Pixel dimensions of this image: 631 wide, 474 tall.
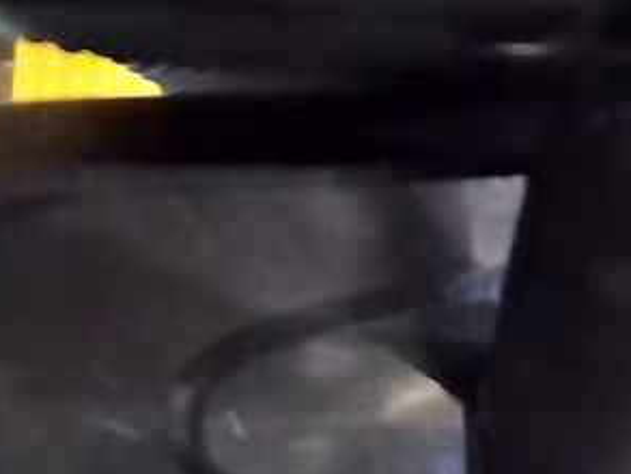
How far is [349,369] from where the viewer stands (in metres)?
0.090

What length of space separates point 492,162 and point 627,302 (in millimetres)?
29

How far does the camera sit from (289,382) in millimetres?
90

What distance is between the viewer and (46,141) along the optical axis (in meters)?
0.074

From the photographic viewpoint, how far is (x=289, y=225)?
81mm

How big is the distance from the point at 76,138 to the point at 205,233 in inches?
0.69

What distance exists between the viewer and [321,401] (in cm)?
9.1

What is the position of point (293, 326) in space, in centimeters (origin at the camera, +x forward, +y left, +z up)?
(8.7, 0.3, -1.2)

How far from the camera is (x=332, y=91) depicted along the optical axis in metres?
0.072

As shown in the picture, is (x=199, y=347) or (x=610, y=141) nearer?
(x=610, y=141)

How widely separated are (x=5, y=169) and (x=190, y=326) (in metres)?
0.029

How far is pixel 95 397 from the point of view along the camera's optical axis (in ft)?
0.337

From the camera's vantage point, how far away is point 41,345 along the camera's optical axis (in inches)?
3.85

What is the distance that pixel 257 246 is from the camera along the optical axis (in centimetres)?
8.2

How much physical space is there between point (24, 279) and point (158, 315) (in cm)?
1.7

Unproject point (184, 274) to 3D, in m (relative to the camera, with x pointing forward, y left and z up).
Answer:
(0.084, 0.016, -0.005)

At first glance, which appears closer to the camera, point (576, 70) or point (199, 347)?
point (576, 70)

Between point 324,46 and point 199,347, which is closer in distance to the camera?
point 324,46

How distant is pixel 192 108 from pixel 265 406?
0.041 meters

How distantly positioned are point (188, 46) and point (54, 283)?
0.125 ft

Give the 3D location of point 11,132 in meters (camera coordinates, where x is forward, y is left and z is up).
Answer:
(0.076, 0.033, 0.012)
